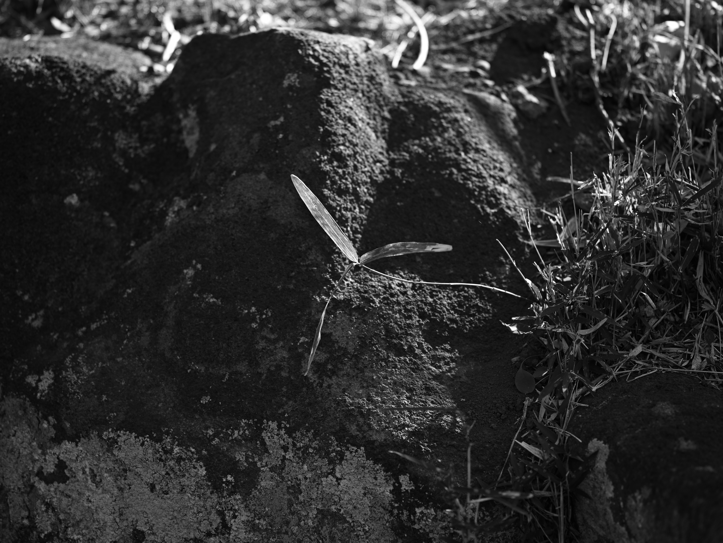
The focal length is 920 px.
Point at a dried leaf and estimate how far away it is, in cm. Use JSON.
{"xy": [403, 250], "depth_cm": 56.3}
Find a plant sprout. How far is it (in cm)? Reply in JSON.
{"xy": [365, 257], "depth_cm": 56.1}
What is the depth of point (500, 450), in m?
0.531
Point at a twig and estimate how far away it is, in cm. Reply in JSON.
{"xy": [474, 37], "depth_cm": 77.5}
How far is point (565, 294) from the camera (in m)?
0.567
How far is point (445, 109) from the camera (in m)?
0.659
